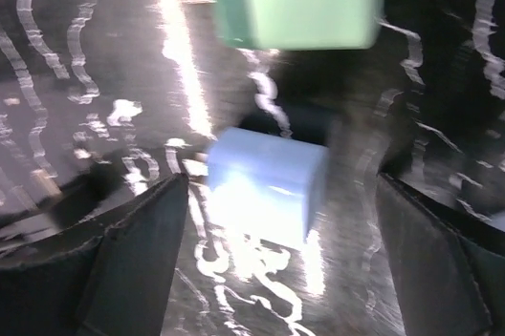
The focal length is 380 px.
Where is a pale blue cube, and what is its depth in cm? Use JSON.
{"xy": [267, 179], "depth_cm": 13.2}
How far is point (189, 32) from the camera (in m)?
0.146
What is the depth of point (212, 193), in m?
0.149
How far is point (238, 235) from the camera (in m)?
0.203
